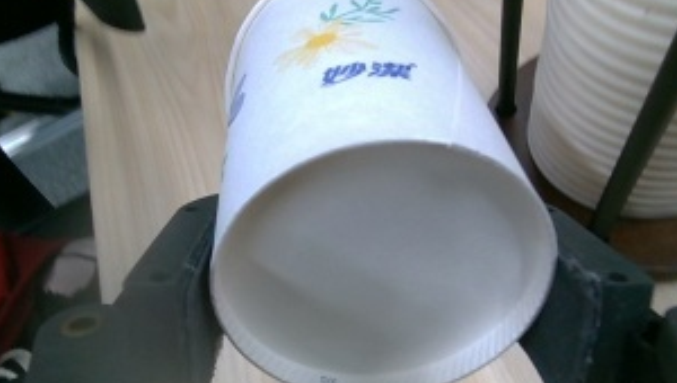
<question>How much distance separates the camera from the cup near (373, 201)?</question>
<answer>It's 5.9 cm away.</answer>
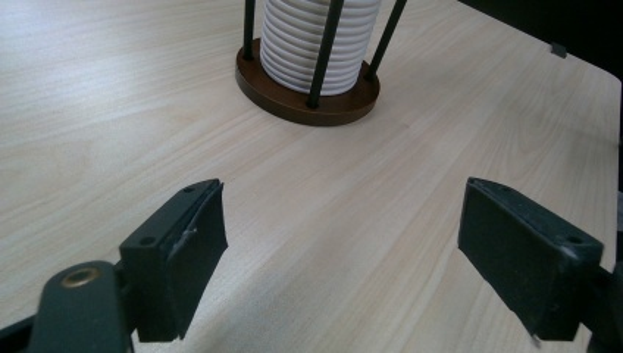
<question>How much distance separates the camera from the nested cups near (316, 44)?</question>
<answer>It's 18.7 cm away.</answer>
